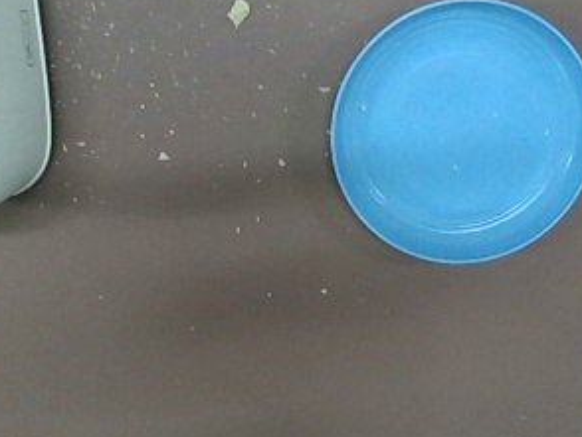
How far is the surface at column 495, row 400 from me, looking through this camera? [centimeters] 64.4 cm
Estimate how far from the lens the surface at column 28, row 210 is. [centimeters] 59.9 cm
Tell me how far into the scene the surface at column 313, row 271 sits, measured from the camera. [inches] 24.1 in
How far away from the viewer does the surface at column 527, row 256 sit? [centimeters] 60.9 cm
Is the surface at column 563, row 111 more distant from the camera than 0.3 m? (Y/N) Y
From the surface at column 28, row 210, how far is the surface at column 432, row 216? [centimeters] 31.1 cm
